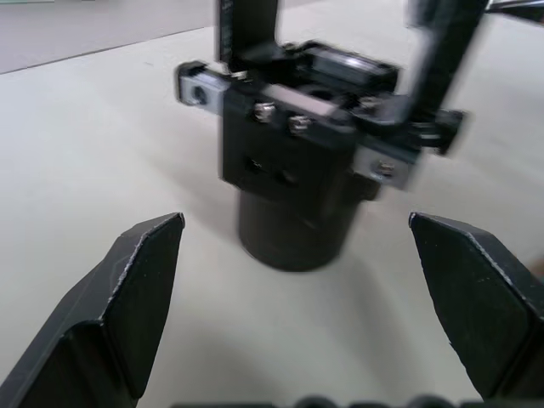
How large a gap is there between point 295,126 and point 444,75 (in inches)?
1.45

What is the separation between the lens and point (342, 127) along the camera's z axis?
0.084 m

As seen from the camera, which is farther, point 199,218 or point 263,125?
point 199,218

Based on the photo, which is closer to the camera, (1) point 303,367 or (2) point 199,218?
(1) point 303,367

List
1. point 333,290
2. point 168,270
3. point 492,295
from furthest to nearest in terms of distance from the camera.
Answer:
point 333,290, point 168,270, point 492,295

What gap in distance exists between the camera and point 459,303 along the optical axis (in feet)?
0.246

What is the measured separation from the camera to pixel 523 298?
59mm

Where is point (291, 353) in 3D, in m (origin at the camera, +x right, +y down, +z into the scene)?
(0.006, 0.048, 0.108)

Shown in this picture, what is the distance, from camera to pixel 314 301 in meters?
0.122

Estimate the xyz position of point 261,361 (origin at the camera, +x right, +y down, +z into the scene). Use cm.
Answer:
(-0.3, 5.0, 10.5)

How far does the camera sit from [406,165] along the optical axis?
0.088m

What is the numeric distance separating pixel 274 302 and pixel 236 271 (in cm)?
1.9

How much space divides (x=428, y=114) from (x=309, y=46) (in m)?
0.049

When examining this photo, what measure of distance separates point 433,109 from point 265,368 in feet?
0.292

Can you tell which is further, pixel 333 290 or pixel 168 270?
pixel 333 290

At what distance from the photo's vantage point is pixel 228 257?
0.132 metres

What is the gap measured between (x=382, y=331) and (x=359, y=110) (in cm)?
7.5

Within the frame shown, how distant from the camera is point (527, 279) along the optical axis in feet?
0.205

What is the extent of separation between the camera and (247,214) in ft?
0.410

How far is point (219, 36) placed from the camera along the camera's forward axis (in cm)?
10.4

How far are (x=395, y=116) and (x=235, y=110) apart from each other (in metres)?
0.044

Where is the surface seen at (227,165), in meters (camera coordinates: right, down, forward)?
(-0.014, -0.012, 0.107)

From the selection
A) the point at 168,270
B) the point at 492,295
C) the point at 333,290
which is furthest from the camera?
the point at 333,290
